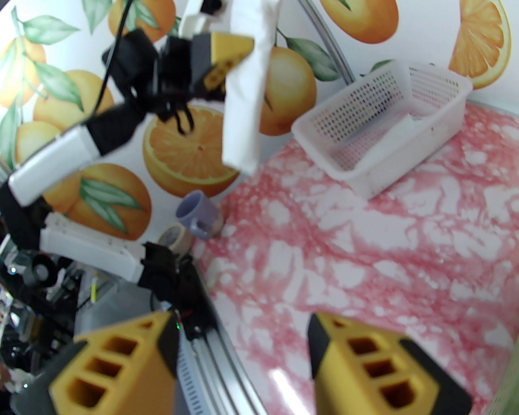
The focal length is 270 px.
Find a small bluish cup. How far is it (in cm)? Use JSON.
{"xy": [197, 212], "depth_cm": 58.9}
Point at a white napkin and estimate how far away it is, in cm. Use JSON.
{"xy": [253, 18], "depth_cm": 20.2}
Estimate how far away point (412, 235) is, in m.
0.34
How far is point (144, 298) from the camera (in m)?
0.64
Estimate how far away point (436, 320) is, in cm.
23.6
